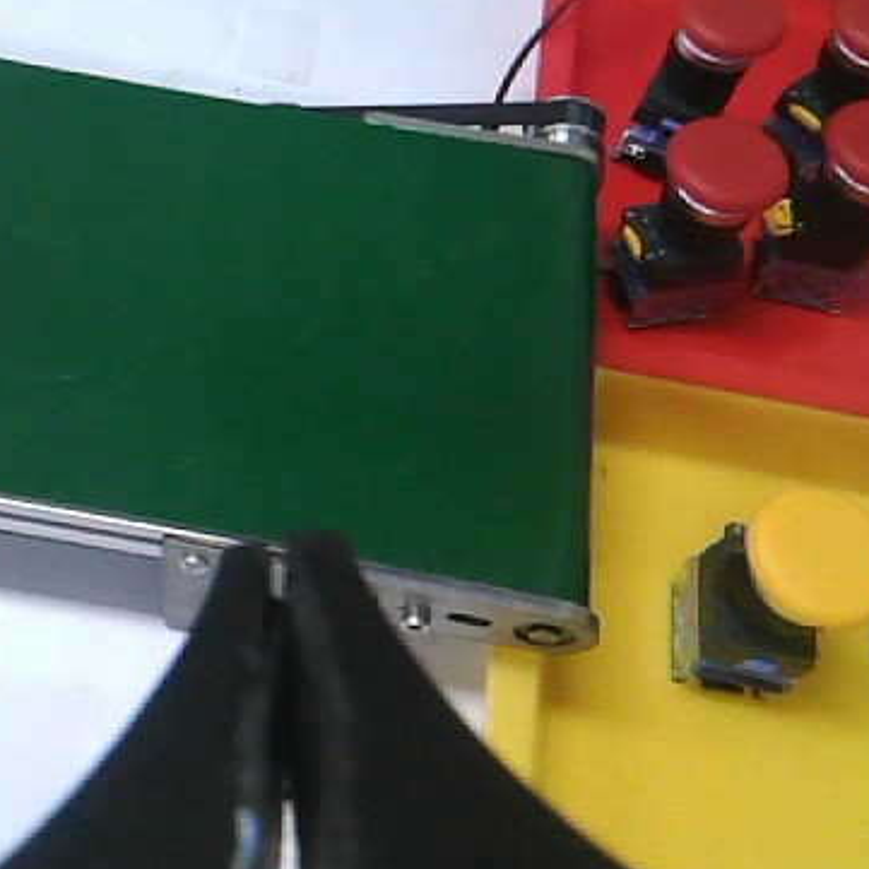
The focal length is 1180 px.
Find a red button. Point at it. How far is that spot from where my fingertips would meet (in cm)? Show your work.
Where the fingertips would meet: at (304, 634), depth ≈ 11.7 cm
Red button: at (728, 13), depth ≈ 40.7 cm
Ahead = object depth - fingertip depth = 40.7 - 11.7 = 29.0 cm
Right of the fingertips ≈ 15.2 cm
Down from the fingertips ≈ -13.3 cm
Straight-line distance = √(ahead² + right² + down²) = √(29.0² + 15.2² + (-13.3)²) = 35.3 cm
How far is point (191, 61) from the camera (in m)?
0.48
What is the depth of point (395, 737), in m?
0.08
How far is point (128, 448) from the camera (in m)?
0.31
